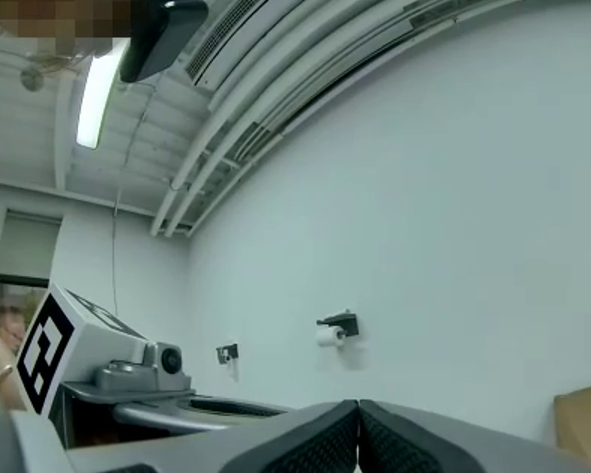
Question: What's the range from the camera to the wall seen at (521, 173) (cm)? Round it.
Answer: about 58cm

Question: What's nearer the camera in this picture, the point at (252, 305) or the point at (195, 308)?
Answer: the point at (252, 305)

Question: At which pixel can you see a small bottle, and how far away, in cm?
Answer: not found

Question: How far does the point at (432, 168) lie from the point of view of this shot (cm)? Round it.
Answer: about 86cm

